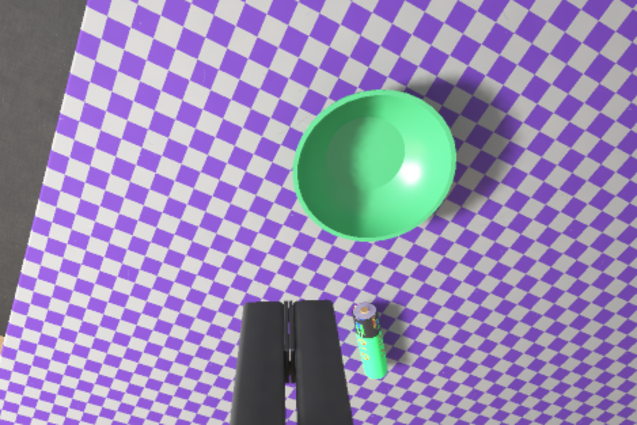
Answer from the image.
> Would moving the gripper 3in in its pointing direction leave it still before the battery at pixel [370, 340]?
Yes
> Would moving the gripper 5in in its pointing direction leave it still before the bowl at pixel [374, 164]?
Yes
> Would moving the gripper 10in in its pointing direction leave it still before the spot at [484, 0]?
No
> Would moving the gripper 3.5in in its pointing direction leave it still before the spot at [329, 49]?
Yes
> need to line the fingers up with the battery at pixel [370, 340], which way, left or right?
Right
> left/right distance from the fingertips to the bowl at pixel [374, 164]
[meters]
0.063m to the right
